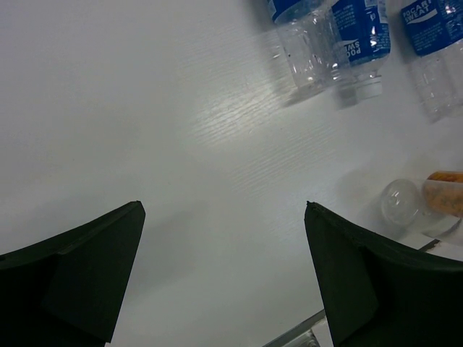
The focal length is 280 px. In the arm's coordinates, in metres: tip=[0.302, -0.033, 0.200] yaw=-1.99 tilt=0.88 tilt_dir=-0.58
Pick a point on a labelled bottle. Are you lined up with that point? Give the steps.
Labelled bottle: at (362, 23)
Spot straight below the gripper: (198, 189)
Error right in the picture: about 0.178 m
Error up in the picture: about 0.182 m
Picture right, in the arm's axes = (cos(yaw), sin(yaw)) = (cos(-1.99), sin(-1.99)) = (-0.407, -0.913)
Picture up, in the arm's axes = (-sin(yaw), cos(yaw)) = (0.913, -0.407)
Move = error right * picture right + error up * picture up = 0.178 * (-0.407, -0.913) + 0.182 * (0.913, -0.407) = (0.094, -0.237) m
New position = tip + move = (0.302, -0.033) + (0.094, -0.237) = (0.396, -0.270) m
Distance to move = sqrt(0.094^2 + (-0.237)^2) = 0.255 m
Lined up (within 0.02 m)? 0.255 >= 0.02, so no
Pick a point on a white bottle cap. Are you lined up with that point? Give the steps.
White bottle cap: at (369, 88)
Spot straight below the gripper: (198, 189)
Error right in the picture: about 0.204 m
Error up in the picture: about 0.118 m
Picture right, in the arm's axes = (cos(yaw), sin(yaw)) = (cos(-1.99), sin(-1.99)) = (-0.407, -0.913)
Picture up, in the arm's axes = (-sin(yaw), cos(yaw)) = (0.913, -0.407)
Move = error right * picture right + error up * picture up = 0.204 * (-0.407, -0.913) + 0.118 * (0.913, -0.407) = (0.025, -0.234) m
New position = tip + move = (0.302, -0.033) + (0.025, -0.234) = (0.327, -0.267) m
Distance to move = sqrt(0.025^2 + (-0.234)^2) = 0.235 m
Lined up (within 0.02 m)? 0.235 >= 0.02, so no
